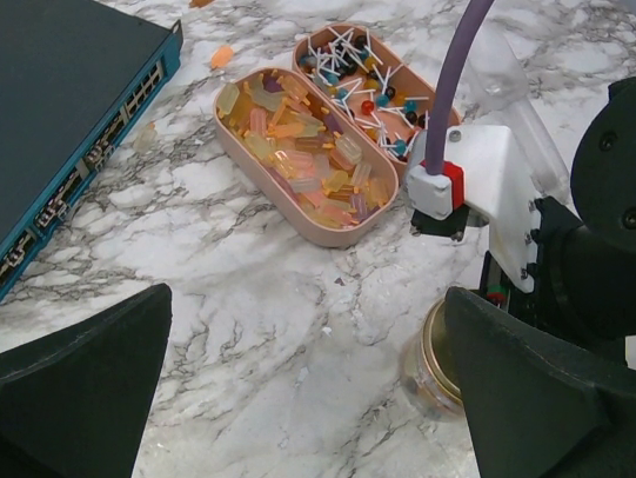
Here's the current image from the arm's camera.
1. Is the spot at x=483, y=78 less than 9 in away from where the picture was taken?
no
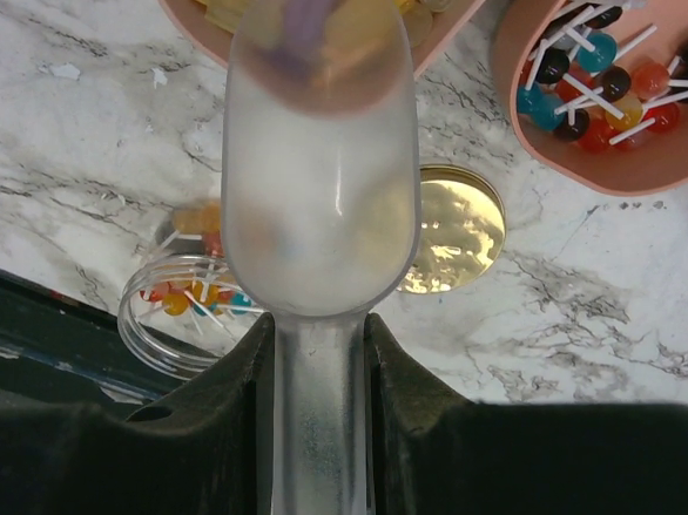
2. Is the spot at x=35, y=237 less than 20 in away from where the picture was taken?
yes
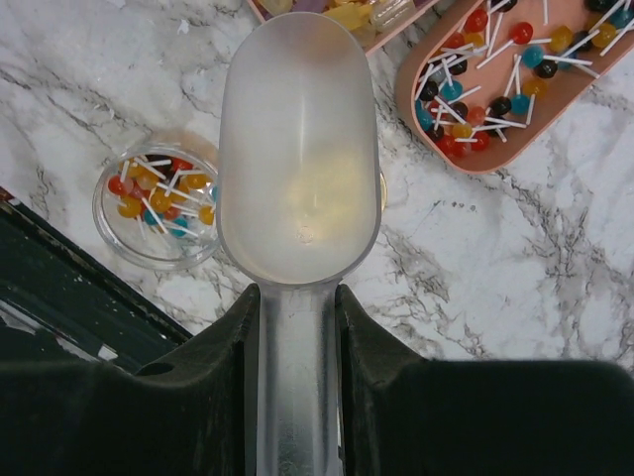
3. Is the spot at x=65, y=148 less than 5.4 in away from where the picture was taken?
no
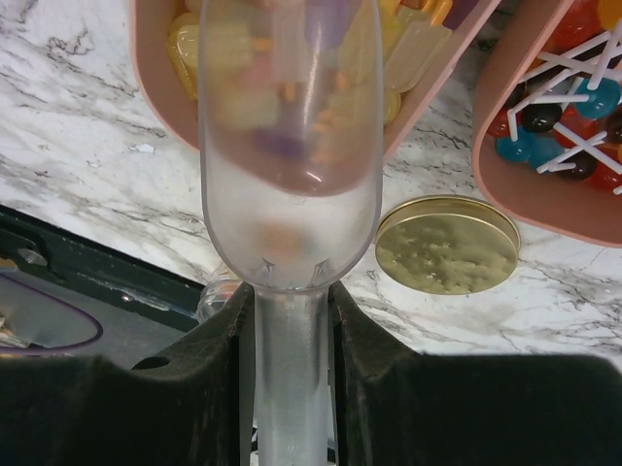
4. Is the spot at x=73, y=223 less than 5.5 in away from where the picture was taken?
no
